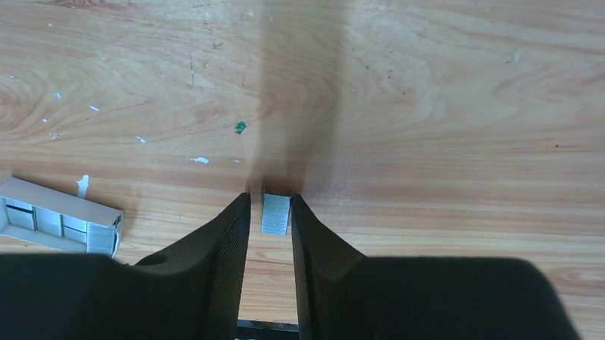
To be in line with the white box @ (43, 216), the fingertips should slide 4.5 inches left.
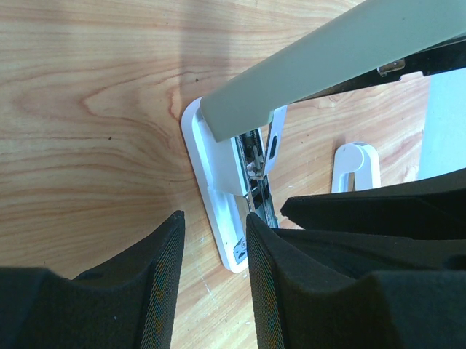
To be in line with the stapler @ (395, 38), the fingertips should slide 1.8 inches right.
